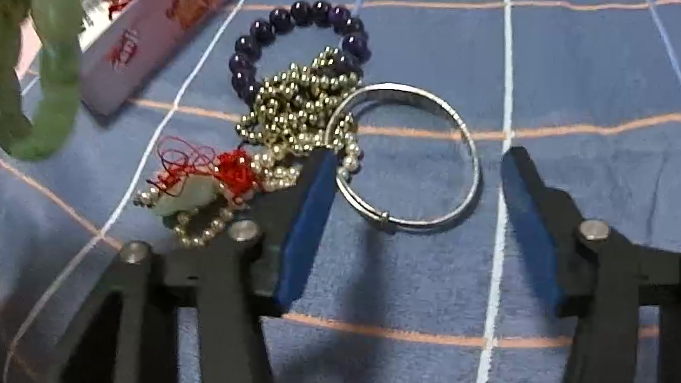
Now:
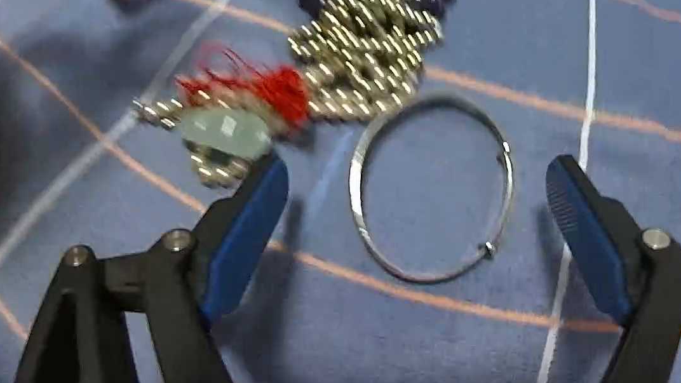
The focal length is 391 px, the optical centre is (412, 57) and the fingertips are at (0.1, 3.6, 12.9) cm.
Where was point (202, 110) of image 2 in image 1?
[169, 198]
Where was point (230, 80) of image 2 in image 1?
[191, 170]
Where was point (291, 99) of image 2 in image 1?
[241, 179]
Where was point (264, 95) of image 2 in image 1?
[219, 178]
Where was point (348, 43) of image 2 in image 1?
[280, 120]
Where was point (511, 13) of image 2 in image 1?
[424, 54]
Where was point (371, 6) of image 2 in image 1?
[295, 84]
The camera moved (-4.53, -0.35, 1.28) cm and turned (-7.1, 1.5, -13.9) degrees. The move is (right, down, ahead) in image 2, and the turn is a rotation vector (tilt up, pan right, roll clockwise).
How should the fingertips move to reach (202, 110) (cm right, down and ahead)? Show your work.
In image 1: (169, 198)
Lens distortion: too large to triangulate
Depth by eye ≈ 13.5 cm
Right of the camera ≈ -8.1 cm
Down from the camera ≈ 2.1 cm
Offset = (right, down, depth) - fingertips = (-8.1, 2.1, 13.5) - (0.1, 3.6, 12.9) = (-8.2, -1.5, 0.6) cm
If I closed now, would that point be between the fingertips? no
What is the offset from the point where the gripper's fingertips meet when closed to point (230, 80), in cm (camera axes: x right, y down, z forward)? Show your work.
In image 1: (191, 170)
Lens distortion: too large to triangulate
Depth by eye ≈ 14.0 cm
Right of the camera ≈ -7.1 cm
Down from the camera ≈ 0.9 cm
Offset = (right, down, depth) - fingertips = (-7.1, 0.9, 14.0) - (0.1, 3.6, 12.9) = (-7.2, -2.7, 1.1) cm
If I closed now, would that point be between the fingertips? no
